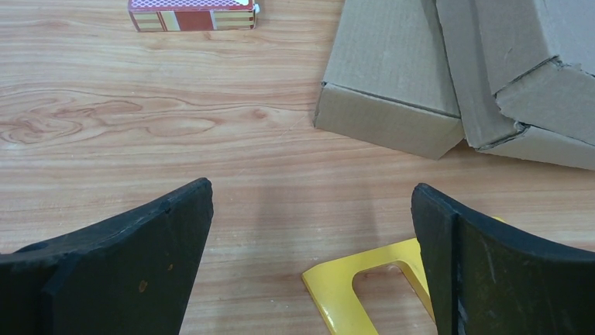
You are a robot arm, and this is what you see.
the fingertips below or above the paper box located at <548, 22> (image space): below
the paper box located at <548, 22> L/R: right
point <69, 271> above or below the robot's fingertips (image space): below
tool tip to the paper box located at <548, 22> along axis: 44 millimetres
